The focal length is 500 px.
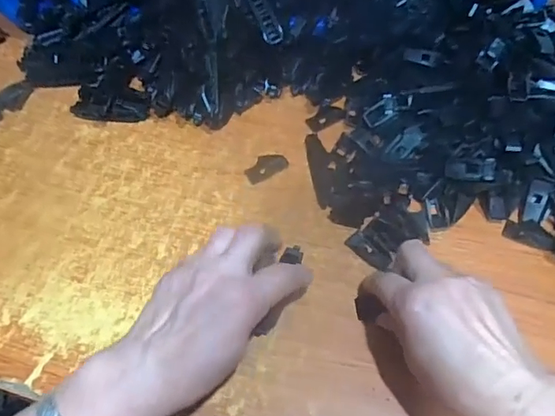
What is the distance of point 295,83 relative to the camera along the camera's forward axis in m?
0.540

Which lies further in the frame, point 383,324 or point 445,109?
point 445,109

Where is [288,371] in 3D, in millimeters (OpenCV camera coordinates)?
(8, 123, 377)

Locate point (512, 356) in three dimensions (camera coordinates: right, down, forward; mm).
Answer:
(141, 89, 300)

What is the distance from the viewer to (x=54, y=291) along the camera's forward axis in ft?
1.356

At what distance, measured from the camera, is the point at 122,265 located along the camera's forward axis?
1.401ft

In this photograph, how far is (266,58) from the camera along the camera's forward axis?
1.757ft

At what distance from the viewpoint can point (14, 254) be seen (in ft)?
1.412

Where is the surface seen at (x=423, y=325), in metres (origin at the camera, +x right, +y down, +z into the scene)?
(0.091, 0.074, 0.313)

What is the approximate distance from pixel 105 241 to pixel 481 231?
0.332 metres

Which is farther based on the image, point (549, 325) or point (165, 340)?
point (549, 325)

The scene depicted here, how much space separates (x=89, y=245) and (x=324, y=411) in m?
0.240

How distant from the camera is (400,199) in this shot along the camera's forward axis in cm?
46.5

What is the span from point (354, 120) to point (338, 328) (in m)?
0.227

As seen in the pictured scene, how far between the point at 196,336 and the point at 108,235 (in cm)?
17.5

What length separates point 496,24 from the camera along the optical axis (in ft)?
1.606

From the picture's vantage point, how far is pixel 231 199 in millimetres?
468

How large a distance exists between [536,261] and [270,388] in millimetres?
251

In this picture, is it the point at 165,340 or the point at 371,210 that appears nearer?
the point at 165,340

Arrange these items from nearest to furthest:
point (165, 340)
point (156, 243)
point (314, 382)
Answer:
point (165, 340)
point (314, 382)
point (156, 243)

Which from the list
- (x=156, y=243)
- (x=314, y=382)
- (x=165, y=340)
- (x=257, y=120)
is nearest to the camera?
(x=165, y=340)

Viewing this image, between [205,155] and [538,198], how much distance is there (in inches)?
12.24

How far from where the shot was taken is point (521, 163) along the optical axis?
0.447m
